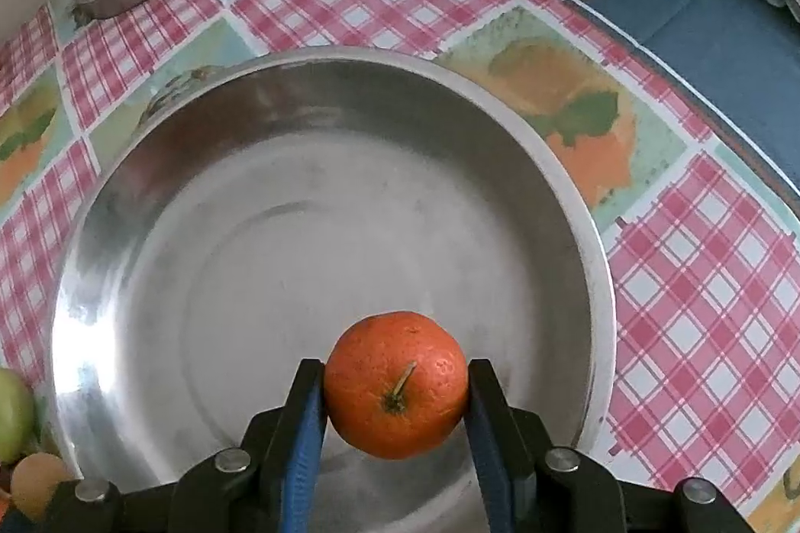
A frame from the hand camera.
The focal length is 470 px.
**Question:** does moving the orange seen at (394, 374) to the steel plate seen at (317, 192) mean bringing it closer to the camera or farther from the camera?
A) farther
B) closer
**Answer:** A) farther

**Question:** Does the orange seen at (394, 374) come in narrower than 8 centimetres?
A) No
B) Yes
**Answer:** B) Yes

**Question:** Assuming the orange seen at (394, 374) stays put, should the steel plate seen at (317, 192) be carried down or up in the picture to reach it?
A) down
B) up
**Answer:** A) down

